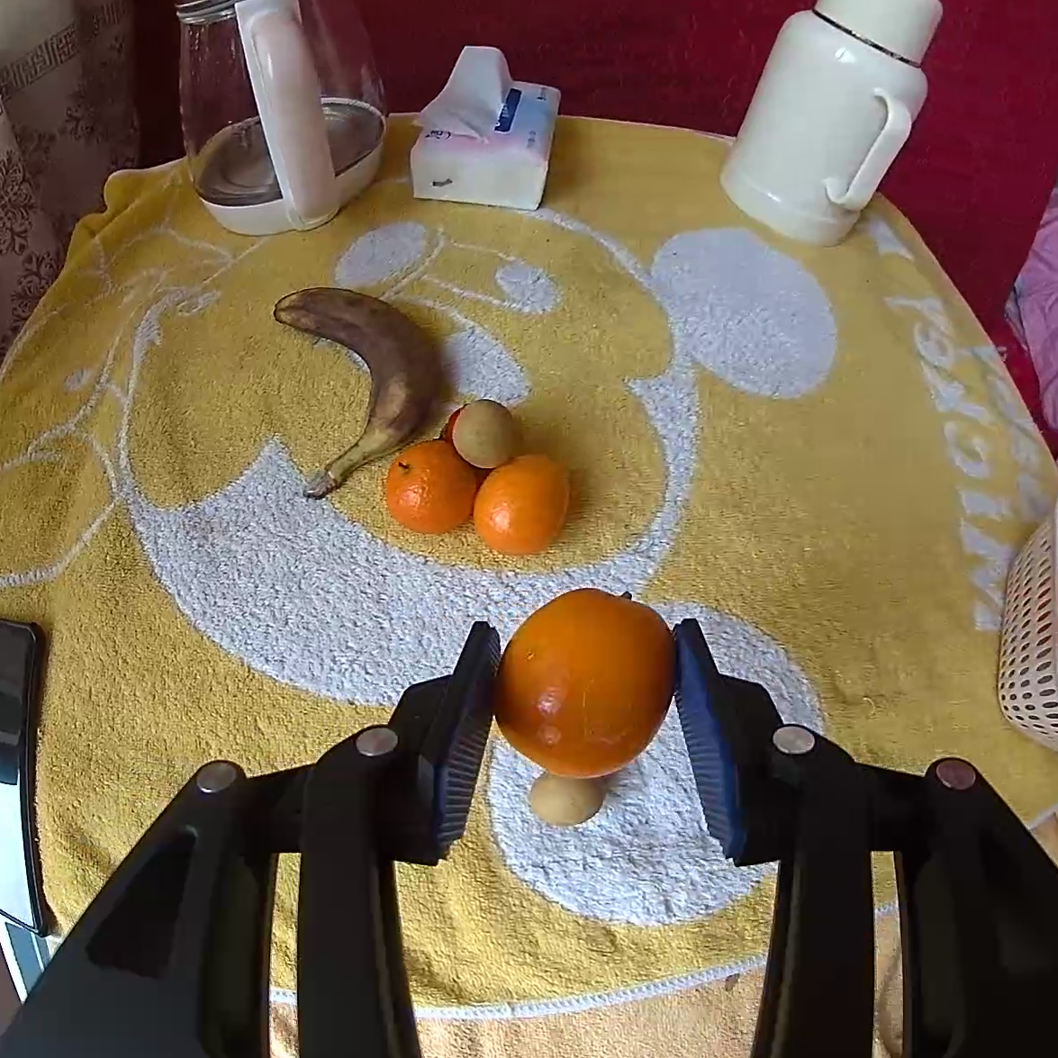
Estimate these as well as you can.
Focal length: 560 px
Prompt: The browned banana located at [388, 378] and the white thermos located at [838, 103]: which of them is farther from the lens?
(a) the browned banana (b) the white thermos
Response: b

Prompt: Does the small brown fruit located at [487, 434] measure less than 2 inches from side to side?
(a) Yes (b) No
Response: a

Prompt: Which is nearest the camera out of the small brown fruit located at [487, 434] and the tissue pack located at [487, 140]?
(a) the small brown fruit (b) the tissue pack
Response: a

